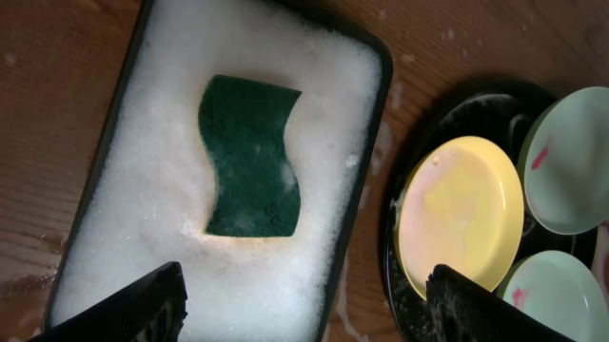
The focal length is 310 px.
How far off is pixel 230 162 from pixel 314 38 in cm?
11.9

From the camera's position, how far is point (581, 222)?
1.322ft

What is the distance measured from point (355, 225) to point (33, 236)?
0.815 ft

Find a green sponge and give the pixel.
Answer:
(249, 156)

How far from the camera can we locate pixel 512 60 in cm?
37.6

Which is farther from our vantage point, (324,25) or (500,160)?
(500,160)

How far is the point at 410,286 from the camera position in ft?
1.033

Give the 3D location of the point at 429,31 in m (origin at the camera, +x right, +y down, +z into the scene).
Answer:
(0.129, -0.148, 0.324)

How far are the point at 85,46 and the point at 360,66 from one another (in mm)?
201

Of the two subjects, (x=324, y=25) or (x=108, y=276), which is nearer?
(x=108, y=276)

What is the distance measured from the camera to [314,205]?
0.817 ft

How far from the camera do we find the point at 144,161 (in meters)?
0.206

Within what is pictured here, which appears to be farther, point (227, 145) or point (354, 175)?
point (354, 175)

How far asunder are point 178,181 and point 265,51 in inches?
4.57

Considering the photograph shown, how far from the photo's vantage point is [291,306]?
24.1cm

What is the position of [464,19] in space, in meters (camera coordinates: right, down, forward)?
(0.176, -0.171, 0.343)

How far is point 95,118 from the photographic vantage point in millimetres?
213

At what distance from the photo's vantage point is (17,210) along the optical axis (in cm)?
19.9
